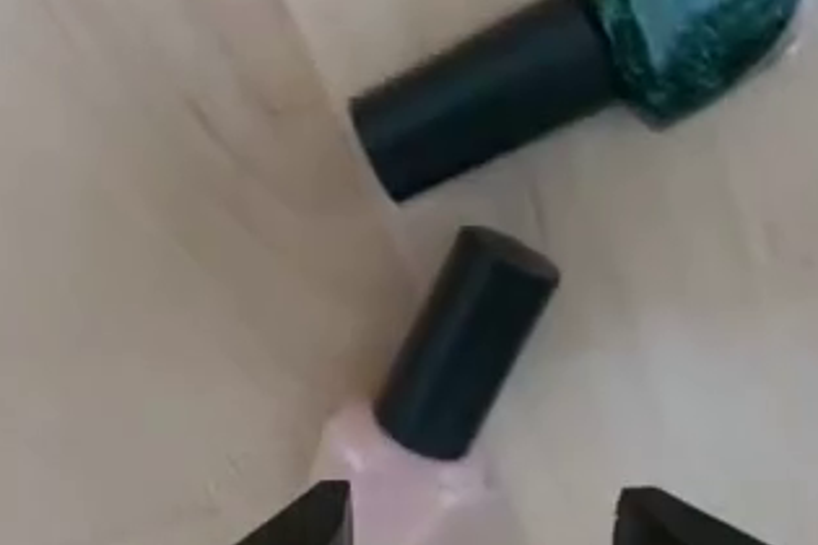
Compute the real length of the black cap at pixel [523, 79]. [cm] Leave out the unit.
3.2
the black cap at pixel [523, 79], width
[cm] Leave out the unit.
1.5
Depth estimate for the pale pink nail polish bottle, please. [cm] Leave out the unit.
11.1
